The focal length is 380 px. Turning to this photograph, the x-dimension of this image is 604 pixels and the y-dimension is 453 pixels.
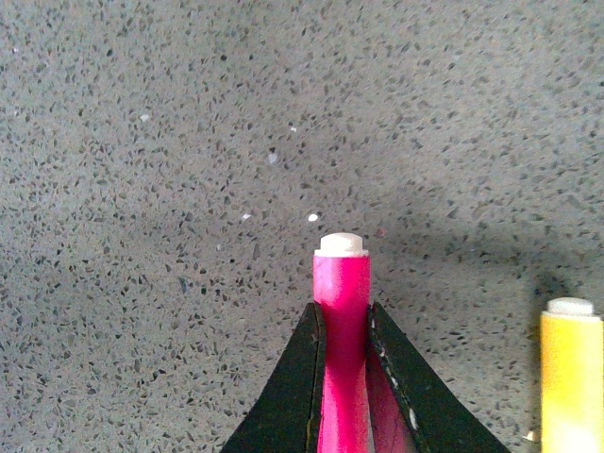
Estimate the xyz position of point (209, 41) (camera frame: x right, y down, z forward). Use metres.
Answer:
(-0.036, -0.074, 0.145)

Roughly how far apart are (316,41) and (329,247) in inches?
3.45

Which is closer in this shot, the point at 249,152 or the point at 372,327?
the point at 372,327

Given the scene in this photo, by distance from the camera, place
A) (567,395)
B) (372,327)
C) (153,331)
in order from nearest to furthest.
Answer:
(372,327) → (567,395) → (153,331)

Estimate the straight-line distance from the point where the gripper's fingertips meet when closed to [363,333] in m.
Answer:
0.013

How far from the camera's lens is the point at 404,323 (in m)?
0.129

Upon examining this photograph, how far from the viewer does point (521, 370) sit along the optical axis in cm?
12.3

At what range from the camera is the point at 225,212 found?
5.39 inches

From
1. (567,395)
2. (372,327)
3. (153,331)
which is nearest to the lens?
(372,327)

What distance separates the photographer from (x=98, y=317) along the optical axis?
0.138 metres

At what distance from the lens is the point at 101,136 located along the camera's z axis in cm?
14.4

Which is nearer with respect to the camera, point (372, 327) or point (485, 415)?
point (372, 327)

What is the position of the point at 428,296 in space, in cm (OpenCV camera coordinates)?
(4.3, 2.3, 12.8)

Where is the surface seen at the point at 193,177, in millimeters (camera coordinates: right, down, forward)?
(-40, -20, 139)

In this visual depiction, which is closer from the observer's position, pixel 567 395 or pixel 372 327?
pixel 372 327

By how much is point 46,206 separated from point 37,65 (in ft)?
0.193

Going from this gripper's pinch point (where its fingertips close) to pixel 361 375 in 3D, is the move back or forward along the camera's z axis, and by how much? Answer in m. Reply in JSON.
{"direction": "back", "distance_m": 0.022}

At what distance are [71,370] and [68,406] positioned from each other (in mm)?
13

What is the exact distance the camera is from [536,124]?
5.11 inches

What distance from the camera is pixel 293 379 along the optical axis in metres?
0.070

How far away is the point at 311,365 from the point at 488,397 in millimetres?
83

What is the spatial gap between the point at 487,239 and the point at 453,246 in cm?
1.2

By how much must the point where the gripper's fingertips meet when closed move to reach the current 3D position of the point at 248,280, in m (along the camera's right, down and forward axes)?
(-0.027, -0.005, 0.033)

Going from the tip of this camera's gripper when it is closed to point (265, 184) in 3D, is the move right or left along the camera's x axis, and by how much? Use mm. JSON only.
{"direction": "left", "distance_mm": 21}

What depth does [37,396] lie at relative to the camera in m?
0.138

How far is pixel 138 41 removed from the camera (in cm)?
14.8
